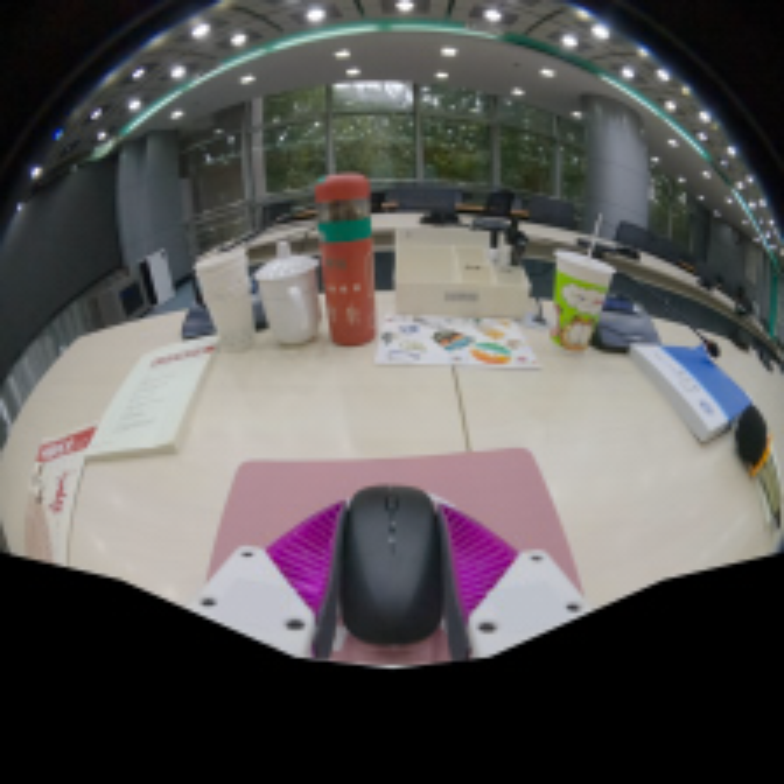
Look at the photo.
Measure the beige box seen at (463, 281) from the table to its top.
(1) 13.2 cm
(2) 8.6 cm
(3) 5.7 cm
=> (2) 8.6 cm
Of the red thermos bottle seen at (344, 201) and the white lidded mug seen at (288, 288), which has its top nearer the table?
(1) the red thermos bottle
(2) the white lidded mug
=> (2) the white lidded mug
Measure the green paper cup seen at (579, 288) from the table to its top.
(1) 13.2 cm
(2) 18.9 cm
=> (1) 13.2 cm
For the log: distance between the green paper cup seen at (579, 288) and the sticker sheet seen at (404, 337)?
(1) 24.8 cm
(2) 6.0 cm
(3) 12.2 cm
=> (1) 24.8 cm
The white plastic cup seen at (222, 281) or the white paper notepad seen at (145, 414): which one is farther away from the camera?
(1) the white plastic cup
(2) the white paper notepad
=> (1) the white plastic cup
